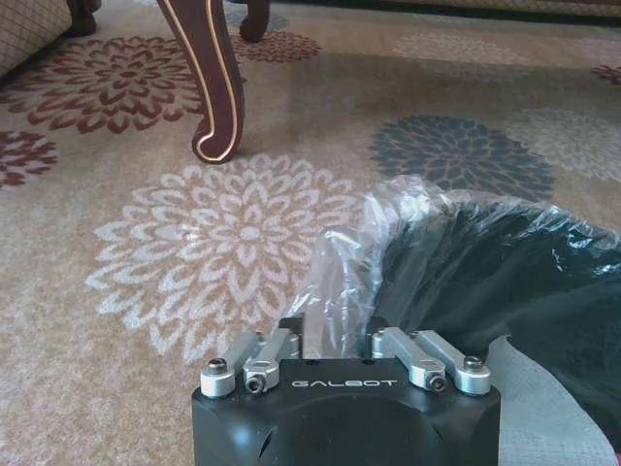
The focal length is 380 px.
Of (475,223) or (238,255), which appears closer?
(475,223)

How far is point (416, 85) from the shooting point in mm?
1069

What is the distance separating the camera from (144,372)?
430mm

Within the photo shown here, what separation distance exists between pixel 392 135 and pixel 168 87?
563 mm

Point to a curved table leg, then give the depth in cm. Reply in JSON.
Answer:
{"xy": [218, 87], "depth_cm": 63.4}

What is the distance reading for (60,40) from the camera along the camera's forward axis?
1.108 m

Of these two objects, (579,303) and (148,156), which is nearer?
(579,303)

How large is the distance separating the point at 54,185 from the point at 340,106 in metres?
0.631

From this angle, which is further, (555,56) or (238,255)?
(555,56)

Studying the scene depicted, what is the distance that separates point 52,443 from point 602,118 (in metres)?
1.295

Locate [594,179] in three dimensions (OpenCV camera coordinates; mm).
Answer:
(580, -123, 785)

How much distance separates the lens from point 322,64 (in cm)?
113.4

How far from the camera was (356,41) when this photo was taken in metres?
1.311

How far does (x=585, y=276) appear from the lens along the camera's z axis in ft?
0.804

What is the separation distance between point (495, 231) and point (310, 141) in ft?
2.012

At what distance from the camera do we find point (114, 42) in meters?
1.140

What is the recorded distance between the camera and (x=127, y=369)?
43.0 cm

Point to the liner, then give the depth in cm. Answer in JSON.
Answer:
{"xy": [388, 218], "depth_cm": 22.2}

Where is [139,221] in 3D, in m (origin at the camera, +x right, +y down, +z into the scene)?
(-0.274, -0.026, 0.602)
